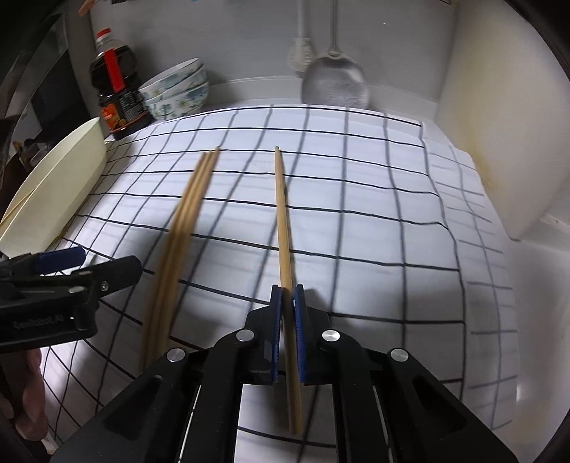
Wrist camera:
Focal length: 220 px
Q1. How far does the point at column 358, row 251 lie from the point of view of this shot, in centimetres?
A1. 14.3

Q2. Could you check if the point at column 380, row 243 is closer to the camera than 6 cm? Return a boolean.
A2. False

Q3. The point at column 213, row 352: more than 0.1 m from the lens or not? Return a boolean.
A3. False

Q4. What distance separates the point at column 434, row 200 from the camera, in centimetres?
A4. 16.2

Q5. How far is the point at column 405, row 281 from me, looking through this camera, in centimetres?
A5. 12.6

